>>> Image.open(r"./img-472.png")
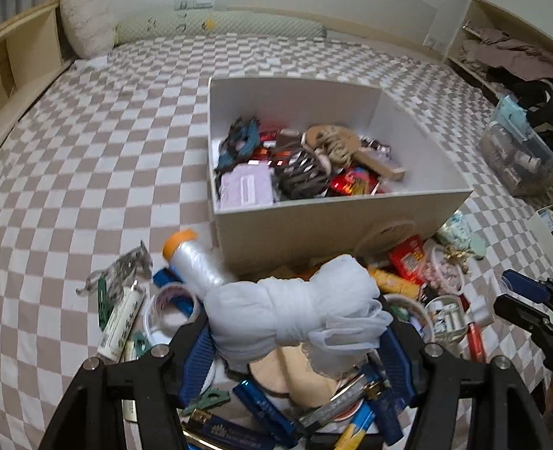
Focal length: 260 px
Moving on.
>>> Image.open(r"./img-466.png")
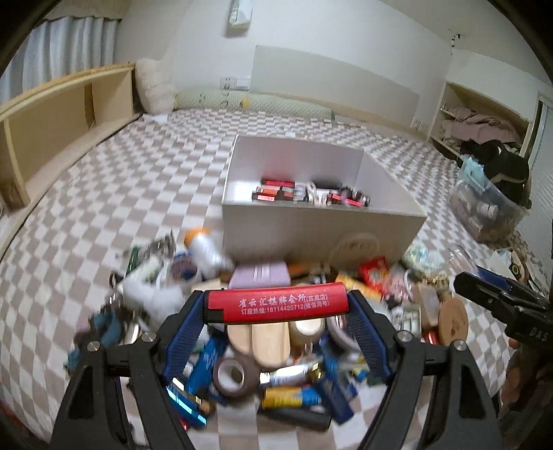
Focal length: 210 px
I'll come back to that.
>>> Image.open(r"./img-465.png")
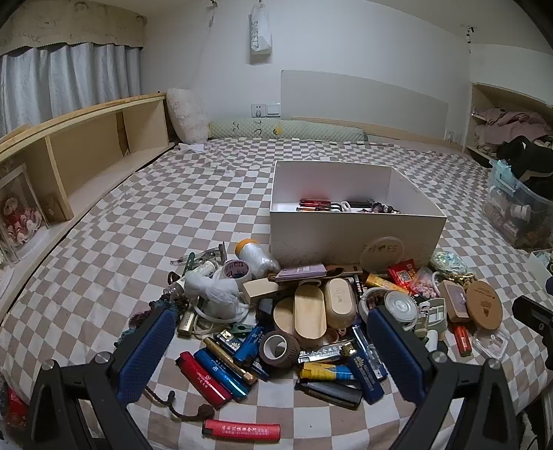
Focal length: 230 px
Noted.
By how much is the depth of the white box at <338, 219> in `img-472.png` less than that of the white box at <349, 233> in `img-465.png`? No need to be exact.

4 inches

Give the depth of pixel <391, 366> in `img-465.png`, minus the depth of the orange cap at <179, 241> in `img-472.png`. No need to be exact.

-7 inches

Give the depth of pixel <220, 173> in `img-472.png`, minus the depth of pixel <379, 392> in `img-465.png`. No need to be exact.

6 inches

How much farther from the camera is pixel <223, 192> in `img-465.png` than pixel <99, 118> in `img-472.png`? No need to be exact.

10 inches

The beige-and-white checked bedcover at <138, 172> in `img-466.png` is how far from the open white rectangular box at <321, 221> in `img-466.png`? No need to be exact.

19 inches

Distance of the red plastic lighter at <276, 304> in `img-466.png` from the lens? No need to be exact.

4 inches

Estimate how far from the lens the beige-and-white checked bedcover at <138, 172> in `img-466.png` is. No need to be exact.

18 inches

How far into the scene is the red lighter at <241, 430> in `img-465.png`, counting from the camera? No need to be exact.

6 inches

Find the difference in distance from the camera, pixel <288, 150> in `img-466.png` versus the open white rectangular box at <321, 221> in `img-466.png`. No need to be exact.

7 inches

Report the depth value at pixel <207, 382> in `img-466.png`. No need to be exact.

7 inches

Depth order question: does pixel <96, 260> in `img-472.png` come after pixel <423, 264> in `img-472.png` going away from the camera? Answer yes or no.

No

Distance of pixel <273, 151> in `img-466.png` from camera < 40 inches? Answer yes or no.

Yes

